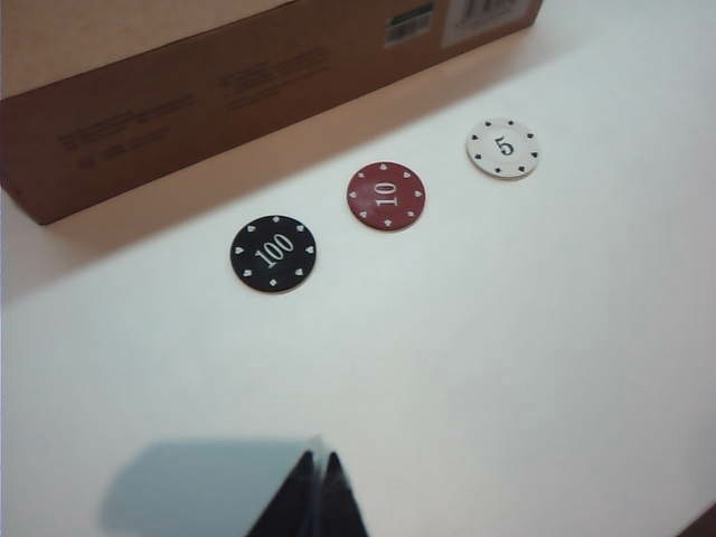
What's the straight distance from the box at (225, 91) over to the spot at (571, 348)?
7.4 inches
